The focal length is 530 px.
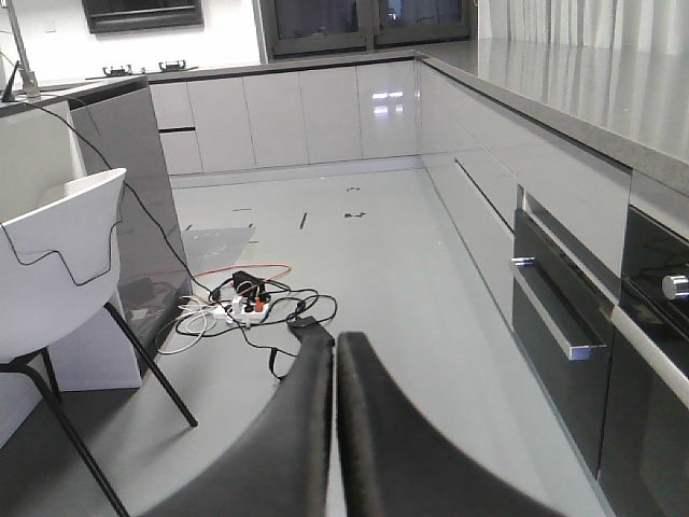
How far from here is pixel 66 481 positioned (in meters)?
1.38

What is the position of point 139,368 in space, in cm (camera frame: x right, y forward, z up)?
(-63.2, 175.4, -43.8)

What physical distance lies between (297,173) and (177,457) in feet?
9.07

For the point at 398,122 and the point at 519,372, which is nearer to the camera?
the point at 519,372

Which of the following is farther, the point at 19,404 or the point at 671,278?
the point at 19,404

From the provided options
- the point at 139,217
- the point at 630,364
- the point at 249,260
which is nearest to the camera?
the point at 630,364

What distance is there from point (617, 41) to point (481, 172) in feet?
2.21

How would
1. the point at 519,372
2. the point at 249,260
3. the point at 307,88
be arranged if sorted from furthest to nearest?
1. the point at 307,88
2. the point at 249,260
3. the point at 519,372

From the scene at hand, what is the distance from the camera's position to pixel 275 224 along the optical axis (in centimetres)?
307.0

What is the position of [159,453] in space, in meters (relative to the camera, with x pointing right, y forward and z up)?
(-0.463, 1.439, -0.588)

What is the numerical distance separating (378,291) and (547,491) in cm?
107.4

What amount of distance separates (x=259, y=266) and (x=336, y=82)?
171.7 cm

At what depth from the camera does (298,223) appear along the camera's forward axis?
3051mm

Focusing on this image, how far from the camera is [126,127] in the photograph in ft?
5.79

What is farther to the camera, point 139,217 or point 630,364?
point 139,217

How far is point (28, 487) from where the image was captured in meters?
1.37

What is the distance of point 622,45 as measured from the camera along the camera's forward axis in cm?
187.7

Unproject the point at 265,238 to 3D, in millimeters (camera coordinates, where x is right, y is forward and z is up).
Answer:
(-362, 2873, -18)

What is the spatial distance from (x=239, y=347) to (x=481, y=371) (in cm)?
82.5

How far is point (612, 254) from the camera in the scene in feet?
2.93

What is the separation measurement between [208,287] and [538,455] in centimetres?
153.3

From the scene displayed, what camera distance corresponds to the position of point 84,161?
4.931ft

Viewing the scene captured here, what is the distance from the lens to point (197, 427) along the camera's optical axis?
1.52m
